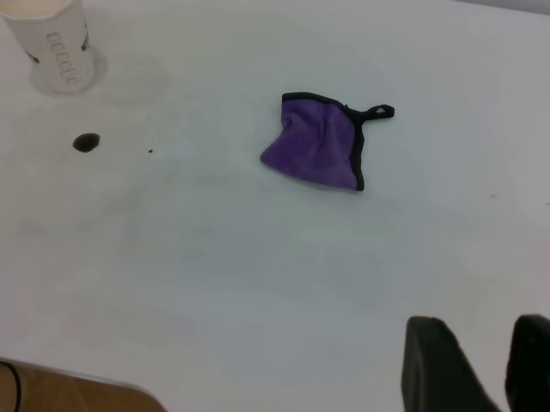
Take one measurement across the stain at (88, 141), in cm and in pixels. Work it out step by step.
Physical size ≈ 2.8 cm
Opposite edges: (75, 148), (98, 136)
Apparent size = √((98 − 75)² + (148 − 136)²) = 26 px
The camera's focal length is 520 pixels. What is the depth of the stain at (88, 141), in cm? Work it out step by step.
Depth = focal length × physical size ÷ apparent size = 520 × 2.8 ÷ 26 = 56.0 cm
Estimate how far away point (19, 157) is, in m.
0.566
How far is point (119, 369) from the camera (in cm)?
45.4
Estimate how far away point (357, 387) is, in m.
0.448
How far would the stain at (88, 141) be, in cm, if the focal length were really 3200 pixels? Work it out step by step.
Depth = focal length × physical size ÷ apparent size = 3200 × 2.8 ÷ 26 = 344.6 cm
